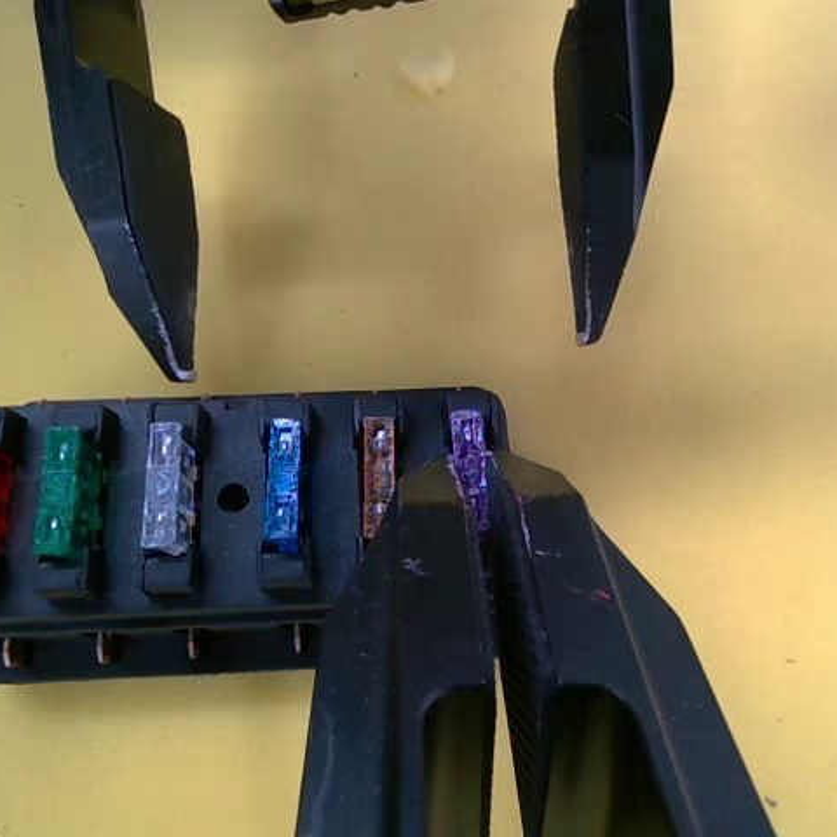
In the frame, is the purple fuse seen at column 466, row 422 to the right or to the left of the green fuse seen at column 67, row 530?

right

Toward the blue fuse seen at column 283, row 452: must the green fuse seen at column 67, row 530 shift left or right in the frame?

right

